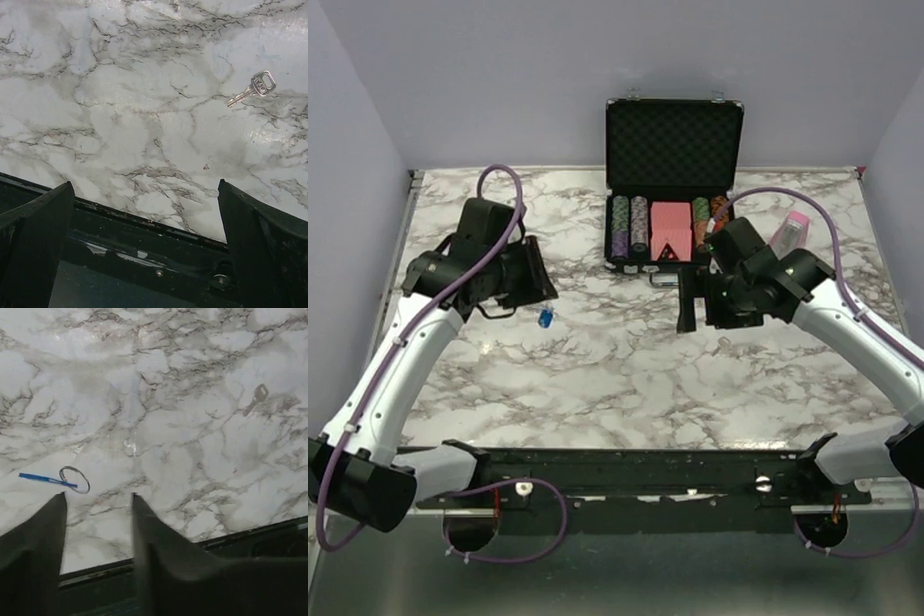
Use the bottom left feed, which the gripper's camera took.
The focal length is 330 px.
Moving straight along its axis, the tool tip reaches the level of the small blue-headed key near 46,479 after 14 cm.
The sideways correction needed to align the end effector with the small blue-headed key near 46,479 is 7 cm to the left.
